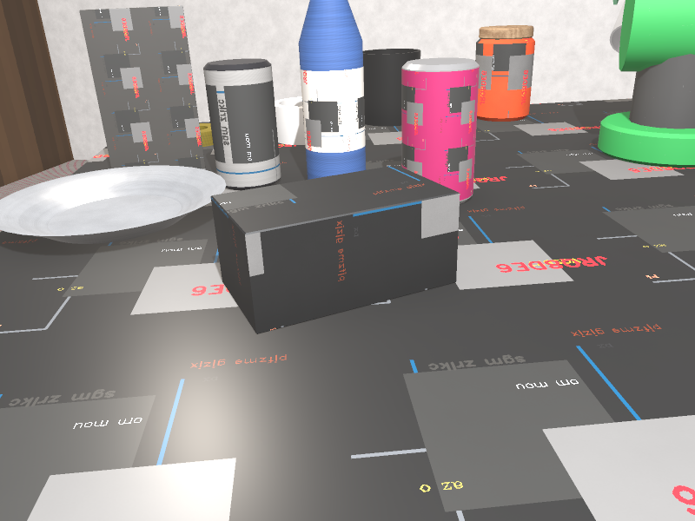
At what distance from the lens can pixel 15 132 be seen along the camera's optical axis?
3.782 metres

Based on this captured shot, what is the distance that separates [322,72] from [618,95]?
312.4 cm

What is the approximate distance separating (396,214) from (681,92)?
43.4 centimetres

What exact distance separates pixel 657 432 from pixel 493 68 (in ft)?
2.243

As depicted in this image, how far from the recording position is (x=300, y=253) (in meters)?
0.334

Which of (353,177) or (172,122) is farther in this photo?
(172,122)

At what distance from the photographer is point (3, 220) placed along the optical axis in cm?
48.7

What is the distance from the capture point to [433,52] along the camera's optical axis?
3.354 meters

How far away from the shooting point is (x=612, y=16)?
305.3 cm

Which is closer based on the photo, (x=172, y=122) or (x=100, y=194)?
(x=100, y=194)

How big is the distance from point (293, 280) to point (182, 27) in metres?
0.380

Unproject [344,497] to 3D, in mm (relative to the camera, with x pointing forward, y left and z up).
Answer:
(228, 1, -91)

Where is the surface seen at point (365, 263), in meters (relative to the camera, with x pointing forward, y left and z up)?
(0.356, -0.011, -0.002)

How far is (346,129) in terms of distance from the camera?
56.0 centimetres

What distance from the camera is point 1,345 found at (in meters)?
0.342

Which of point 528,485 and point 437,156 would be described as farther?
point 437,156

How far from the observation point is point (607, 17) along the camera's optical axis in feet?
10.043
